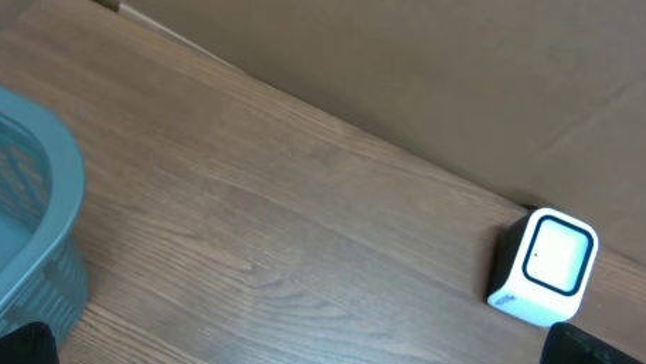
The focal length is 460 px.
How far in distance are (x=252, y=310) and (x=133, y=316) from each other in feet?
0.434

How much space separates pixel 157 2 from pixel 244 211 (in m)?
0.347

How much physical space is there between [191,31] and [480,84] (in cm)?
42.1

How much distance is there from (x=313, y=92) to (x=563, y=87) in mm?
322

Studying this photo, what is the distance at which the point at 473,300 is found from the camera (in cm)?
59.9

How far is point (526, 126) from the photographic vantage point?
57.4cm

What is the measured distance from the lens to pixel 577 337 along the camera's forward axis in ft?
0.268

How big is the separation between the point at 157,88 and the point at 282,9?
0.206 m

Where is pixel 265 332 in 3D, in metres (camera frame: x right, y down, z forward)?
(-0.066, 0.171, 0.520)

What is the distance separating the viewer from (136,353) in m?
0.478

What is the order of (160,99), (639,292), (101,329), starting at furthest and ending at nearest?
1. (639,292)
2. (160,99)
3. (101,329)

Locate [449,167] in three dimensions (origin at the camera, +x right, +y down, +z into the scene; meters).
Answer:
(0.184, -0.021, 0.688)

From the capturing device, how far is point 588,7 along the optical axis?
0.436 metres

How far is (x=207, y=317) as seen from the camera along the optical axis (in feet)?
1.679

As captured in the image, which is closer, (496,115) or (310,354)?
(310,354)

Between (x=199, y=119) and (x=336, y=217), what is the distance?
0.754 ft

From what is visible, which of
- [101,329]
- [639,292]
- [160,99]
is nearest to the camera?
[101,329]

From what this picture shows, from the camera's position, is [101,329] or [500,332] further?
[500,332]

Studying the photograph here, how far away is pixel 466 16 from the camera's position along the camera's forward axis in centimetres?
49.2

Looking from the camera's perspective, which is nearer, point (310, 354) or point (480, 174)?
point (310, 354)

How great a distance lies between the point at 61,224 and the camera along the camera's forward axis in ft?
0.831

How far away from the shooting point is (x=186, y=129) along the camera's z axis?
2.009 ft

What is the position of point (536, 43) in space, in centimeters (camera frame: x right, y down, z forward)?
(21.6, -14.2, 48.4)
